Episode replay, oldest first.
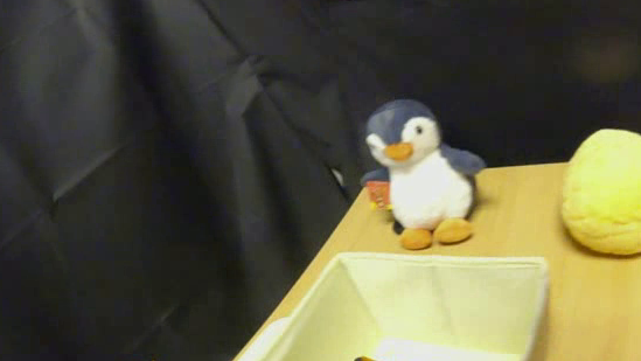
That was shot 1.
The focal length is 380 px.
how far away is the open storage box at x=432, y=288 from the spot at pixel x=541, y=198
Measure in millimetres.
312

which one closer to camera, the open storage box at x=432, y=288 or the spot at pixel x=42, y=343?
open storage box at x=432, y=288

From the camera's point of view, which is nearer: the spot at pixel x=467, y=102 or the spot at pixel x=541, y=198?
spot at pixel x=541, y=198

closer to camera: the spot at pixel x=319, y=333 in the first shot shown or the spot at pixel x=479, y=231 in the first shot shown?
spot at pixel x=319, y=333 in the first shot shown

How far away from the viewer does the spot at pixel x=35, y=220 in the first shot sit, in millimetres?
595

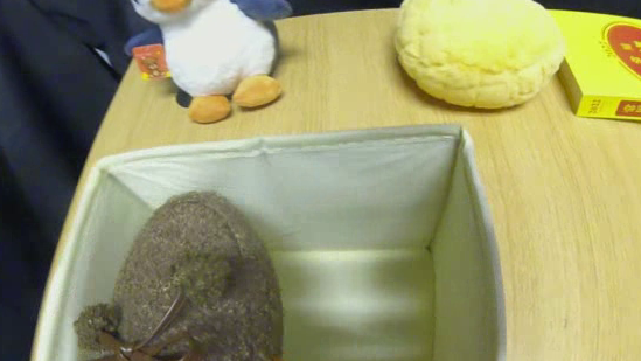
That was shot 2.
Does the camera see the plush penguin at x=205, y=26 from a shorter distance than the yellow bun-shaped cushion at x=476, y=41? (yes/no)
No.

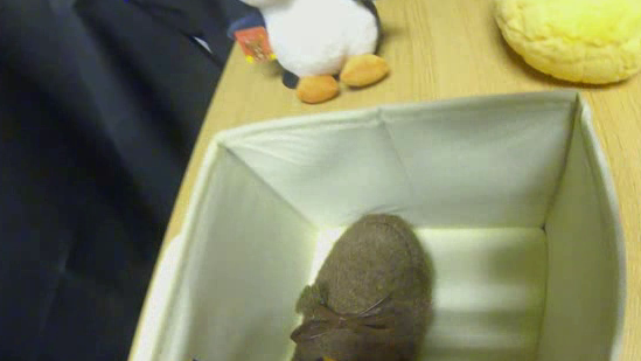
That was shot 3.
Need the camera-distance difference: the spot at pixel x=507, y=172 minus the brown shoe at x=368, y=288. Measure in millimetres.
-42

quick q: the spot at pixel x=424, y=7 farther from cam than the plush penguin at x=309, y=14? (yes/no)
Yes.

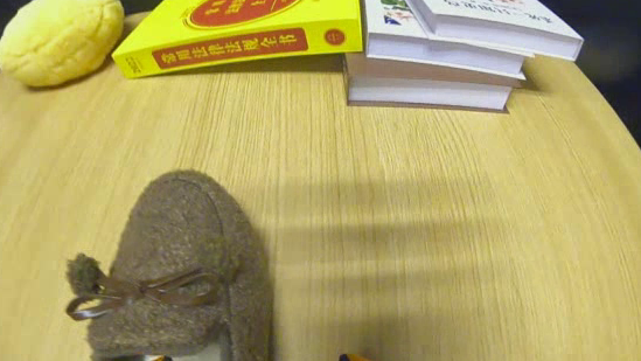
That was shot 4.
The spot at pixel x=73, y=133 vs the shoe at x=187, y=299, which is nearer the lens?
shoe at x=187, y=299

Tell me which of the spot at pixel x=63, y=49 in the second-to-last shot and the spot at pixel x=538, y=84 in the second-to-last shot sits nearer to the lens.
spot at pixel x=538, y=84 in the second-to-last shot

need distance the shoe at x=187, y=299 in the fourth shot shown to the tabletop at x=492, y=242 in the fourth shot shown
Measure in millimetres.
205

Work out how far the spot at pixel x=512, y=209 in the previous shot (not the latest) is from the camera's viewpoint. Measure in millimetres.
224

